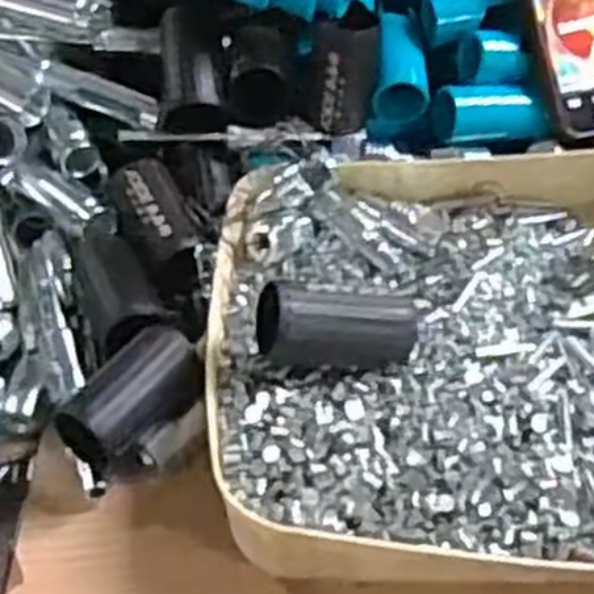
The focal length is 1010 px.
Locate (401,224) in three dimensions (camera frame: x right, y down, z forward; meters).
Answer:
(0.053, -0.038, 0.514)

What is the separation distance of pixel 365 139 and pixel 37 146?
178 millimetres

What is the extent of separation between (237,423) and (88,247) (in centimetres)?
13.5

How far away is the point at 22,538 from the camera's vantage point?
442 millimetres

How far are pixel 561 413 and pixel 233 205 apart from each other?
18.7 cm

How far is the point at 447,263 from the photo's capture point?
1.669 ft

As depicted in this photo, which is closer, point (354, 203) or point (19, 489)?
point (19, 489)

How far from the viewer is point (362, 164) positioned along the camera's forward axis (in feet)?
1.710

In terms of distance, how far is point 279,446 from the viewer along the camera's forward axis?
40.6 cm

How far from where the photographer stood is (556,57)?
20.38 inches

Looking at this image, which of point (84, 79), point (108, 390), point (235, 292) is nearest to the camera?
point (108, 390)

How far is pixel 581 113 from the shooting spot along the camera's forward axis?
519 mm

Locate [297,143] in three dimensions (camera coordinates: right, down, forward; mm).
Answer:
(0, -79, 515)

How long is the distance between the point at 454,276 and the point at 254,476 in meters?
0.158

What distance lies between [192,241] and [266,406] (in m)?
0.111

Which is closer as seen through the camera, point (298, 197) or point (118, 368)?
point (118, 368)

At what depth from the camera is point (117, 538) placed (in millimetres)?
440

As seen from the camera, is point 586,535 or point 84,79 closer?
point 586,535

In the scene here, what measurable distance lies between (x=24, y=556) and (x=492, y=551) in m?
0.195

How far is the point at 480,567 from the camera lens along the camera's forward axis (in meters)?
0.379

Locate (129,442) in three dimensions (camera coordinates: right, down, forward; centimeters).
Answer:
(-7.0, 6.0, 42.9)

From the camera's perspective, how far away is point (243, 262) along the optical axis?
0.492m

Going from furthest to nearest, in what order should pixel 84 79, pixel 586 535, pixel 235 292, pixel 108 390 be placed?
pixel 84 79, pixel 235 292, pixel 108 390, pixel 586 535
